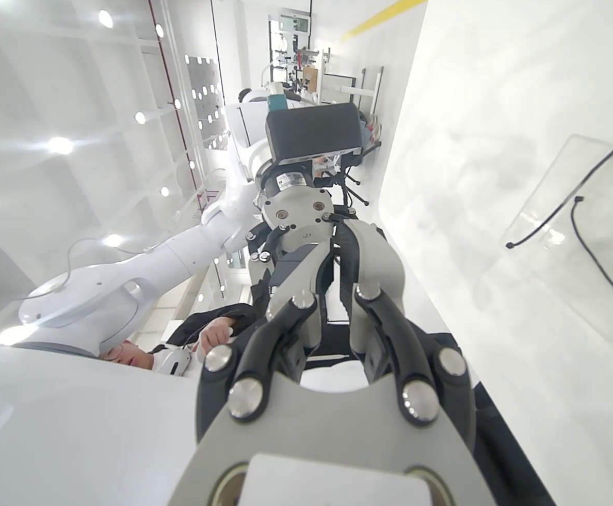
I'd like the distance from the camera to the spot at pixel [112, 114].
Close to 459.8 cm.
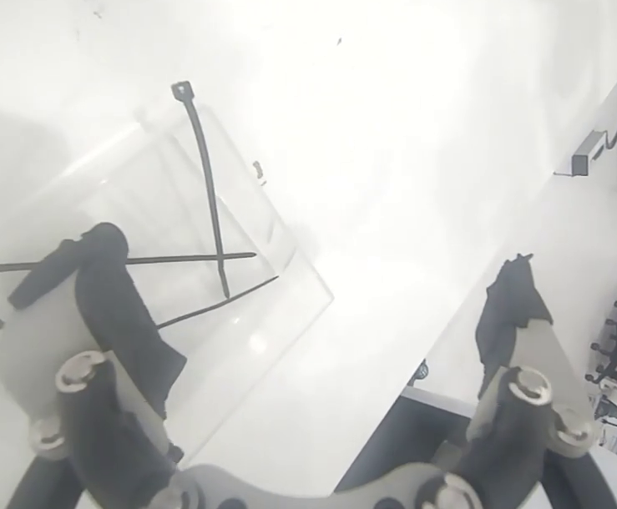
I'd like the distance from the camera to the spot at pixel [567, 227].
Close to 213.6 cm.
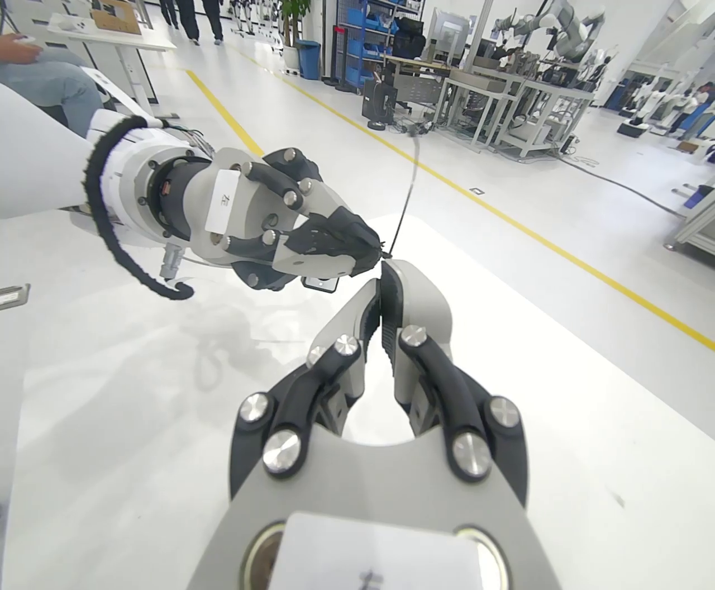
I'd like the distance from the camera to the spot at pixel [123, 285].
Close to 33.1 cm.
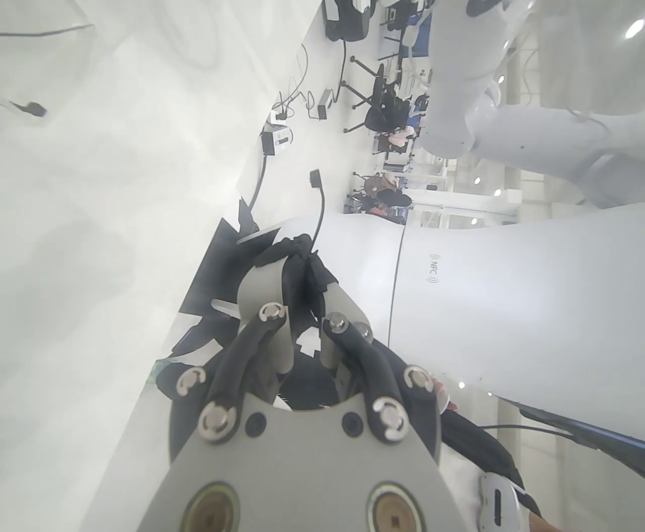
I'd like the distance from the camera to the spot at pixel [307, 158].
Close to 211.6 cm.
